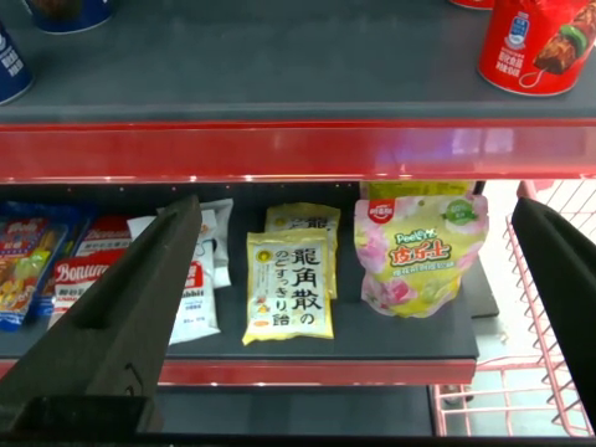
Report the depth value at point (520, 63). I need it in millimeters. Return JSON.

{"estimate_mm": 257}

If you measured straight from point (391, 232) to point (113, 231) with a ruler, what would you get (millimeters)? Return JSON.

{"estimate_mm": 496}

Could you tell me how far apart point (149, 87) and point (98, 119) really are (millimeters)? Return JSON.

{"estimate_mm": 43}

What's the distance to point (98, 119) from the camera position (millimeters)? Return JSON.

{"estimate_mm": 274}

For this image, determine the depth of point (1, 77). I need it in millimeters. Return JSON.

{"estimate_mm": 279}

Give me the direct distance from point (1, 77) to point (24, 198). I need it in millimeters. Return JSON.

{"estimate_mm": 603}

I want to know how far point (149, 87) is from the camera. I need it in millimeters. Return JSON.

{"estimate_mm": 293}

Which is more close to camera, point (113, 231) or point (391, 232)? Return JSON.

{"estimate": "point (391, 232)"}

